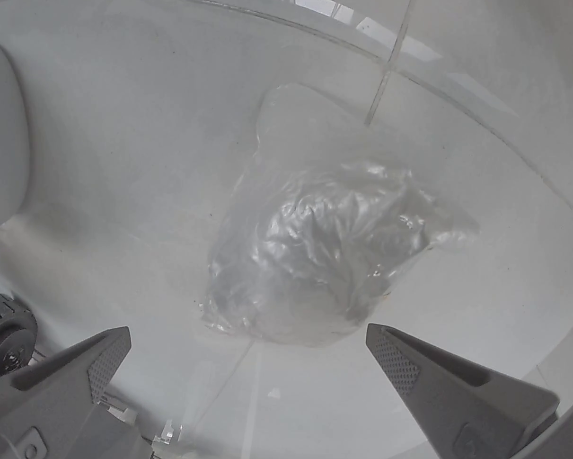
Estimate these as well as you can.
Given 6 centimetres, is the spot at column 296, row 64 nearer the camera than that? no
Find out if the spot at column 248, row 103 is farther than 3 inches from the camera yes
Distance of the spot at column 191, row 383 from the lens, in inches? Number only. 10.4
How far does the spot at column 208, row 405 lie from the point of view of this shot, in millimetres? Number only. 292
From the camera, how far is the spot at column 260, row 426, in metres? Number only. 0.321
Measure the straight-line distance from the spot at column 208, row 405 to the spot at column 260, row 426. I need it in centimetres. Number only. 9.5
